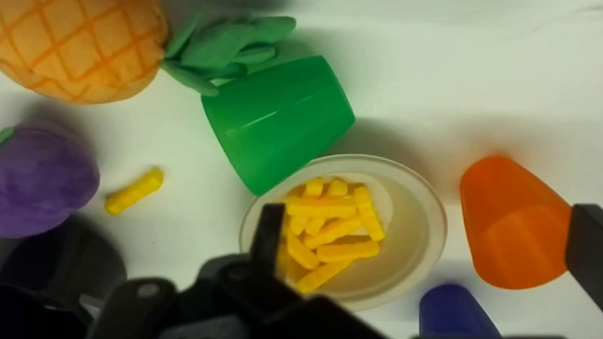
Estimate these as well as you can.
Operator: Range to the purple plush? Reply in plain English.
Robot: 14 inches, roughly.
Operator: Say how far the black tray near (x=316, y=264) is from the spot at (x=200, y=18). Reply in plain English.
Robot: There isn't a black tray in this view.
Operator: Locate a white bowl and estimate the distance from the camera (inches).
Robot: (x=412, y=230), 16 inches
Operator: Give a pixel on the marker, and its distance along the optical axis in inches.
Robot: I don't see a marker.
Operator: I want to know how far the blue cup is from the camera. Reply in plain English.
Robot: Looks like 17 inches.
